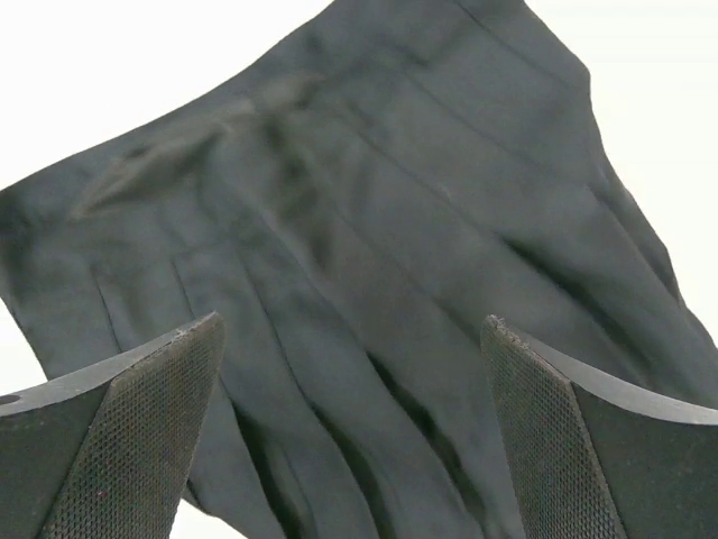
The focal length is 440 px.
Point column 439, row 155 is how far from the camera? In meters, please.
Roughly 0.242m from the viewpoint.
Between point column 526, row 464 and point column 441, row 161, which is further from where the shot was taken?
Farther: point column 441, row 161
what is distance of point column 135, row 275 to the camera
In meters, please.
That's 0.253m.
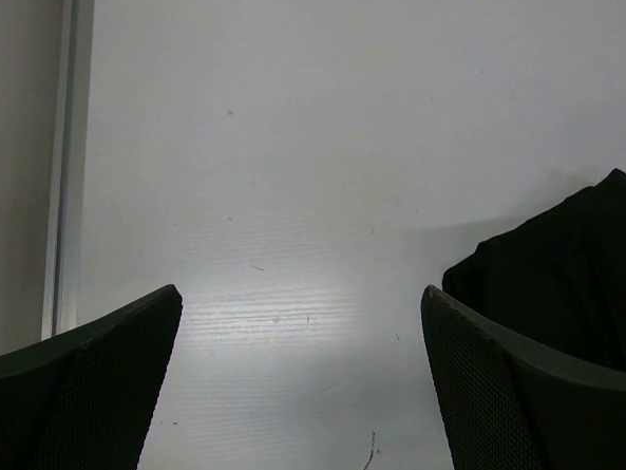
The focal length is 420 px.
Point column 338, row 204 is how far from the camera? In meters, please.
Roughly 0.413m from the viewpoint.
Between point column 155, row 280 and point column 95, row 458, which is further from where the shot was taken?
Farther: point column 155, row 280
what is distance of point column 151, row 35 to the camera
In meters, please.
That's 0.465m.
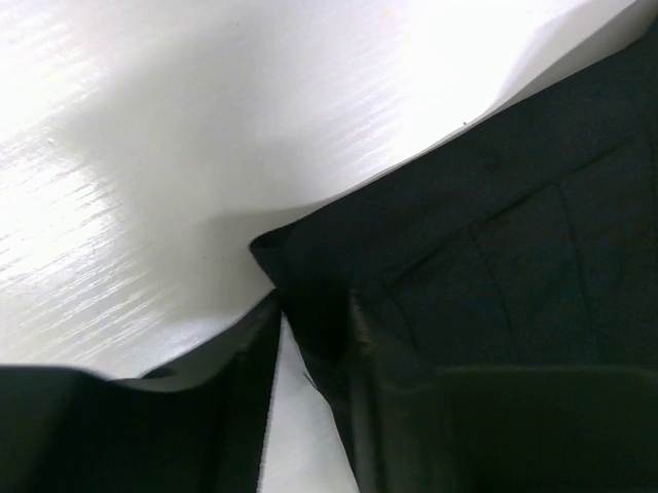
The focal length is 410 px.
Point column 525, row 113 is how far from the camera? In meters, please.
Roughly 0.159m from the viewpoint.
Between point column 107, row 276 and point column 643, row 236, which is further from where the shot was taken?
Farther: point column 643, row 236
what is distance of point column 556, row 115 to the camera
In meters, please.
That's 0.163m.
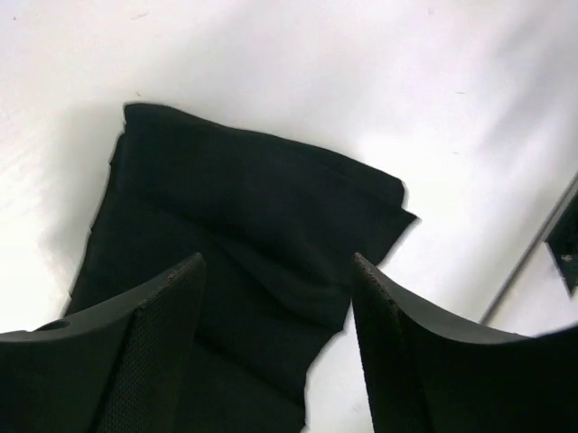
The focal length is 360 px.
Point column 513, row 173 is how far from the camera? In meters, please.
Roughly 0.467m from the viewpoint.
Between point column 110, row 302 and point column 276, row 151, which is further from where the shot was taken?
Farther: point column 276, row 151
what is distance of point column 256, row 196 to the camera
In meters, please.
That's 0.267m.
